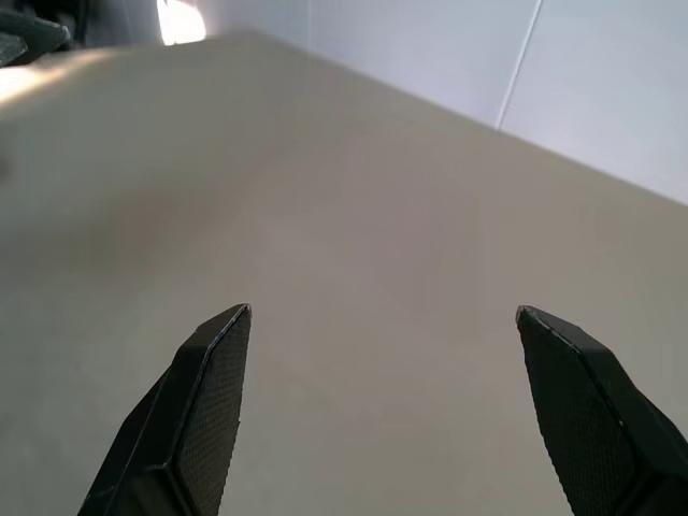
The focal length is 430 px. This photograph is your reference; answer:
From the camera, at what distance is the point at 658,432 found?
64 millimetres

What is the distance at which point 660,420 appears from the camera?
0.215ft

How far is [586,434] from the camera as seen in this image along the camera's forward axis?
0.242 ft

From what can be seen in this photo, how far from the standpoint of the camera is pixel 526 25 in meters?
0.529

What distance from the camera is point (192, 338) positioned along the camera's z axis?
0.084 m

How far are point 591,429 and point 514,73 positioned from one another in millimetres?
596

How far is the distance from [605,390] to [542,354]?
0.021 m

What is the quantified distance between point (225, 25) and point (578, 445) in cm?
99.8

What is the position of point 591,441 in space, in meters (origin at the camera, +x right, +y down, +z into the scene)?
(0.044, 0.032, 0.072)

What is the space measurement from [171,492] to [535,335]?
0.258ft

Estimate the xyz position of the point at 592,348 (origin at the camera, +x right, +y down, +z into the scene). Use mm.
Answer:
(48, 17, 79)

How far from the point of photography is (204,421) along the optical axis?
0.236ft

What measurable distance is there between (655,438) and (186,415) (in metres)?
0.072

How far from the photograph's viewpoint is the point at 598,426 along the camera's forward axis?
7.1 cm

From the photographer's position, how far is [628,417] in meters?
0.066

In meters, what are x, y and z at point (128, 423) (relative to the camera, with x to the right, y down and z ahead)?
(-0.034, 0.027, 0.068)

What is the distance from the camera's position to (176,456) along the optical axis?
0.062 meters
